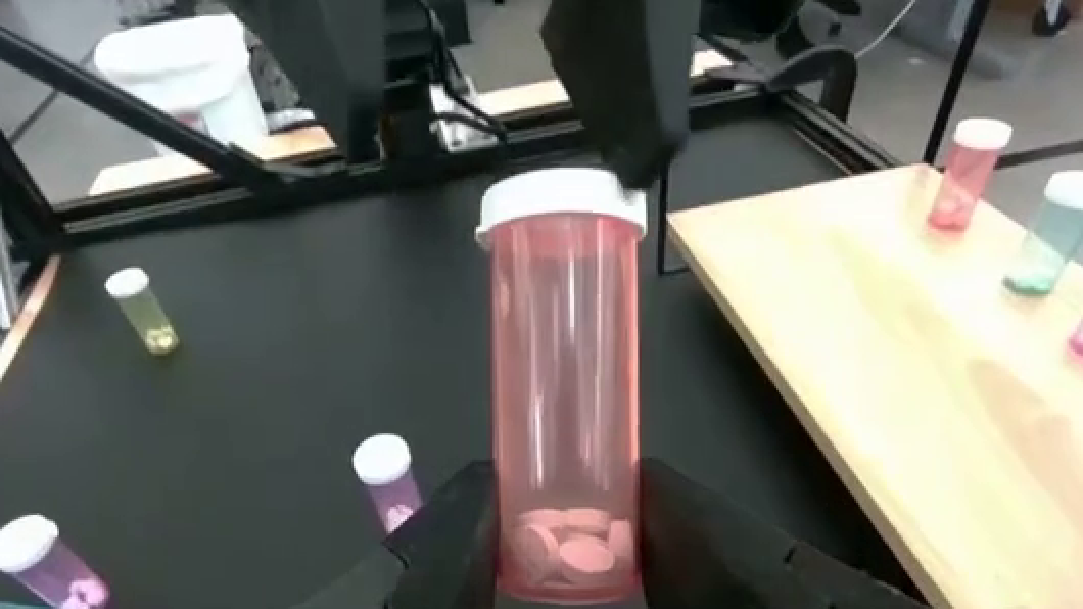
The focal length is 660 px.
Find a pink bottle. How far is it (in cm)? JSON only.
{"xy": [560, 231], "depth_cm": 10.3}
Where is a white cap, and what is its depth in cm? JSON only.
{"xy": [25, 540], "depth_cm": 30.0}
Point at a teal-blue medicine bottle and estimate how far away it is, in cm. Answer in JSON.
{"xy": [1077, 193], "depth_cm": 32.8}
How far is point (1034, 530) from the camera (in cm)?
26.5
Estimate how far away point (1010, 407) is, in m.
0.31
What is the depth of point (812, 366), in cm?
34.5
